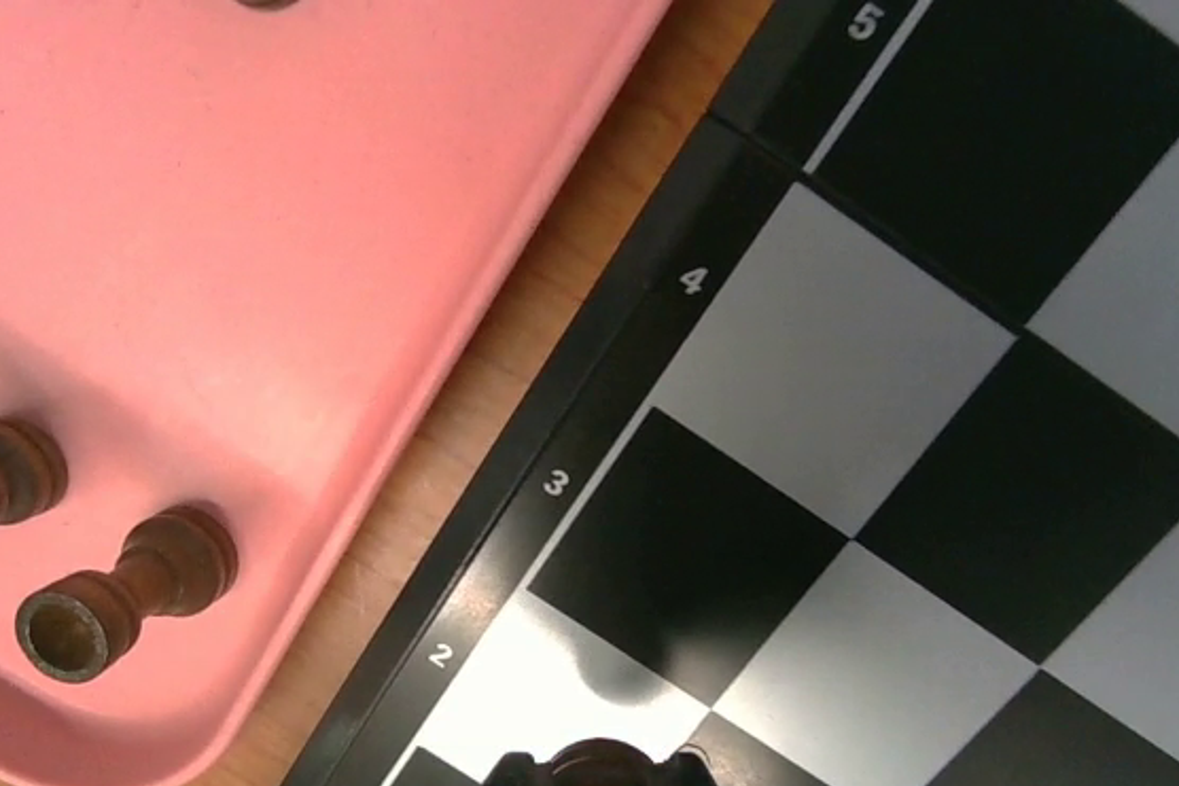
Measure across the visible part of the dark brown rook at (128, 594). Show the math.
True span ≈ 3.3 cm
Opposite edges: (29, 659), (226, 531)
Apparent span = √((226 - 29)² + (659 - 531)²) = 235 px
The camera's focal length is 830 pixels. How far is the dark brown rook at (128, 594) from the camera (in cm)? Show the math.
Distance from the camera = focal length · true span / apparent span = 830 · 3.3 / 235 = 11.7 cm
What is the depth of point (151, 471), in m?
0.132
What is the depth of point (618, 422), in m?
0.108
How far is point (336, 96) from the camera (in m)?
0.112
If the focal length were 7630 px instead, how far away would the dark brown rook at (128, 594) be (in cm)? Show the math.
Distance from the camera = focal length · true span / apparent span = 7630 · 3.3 / 235 = 107.1 cm
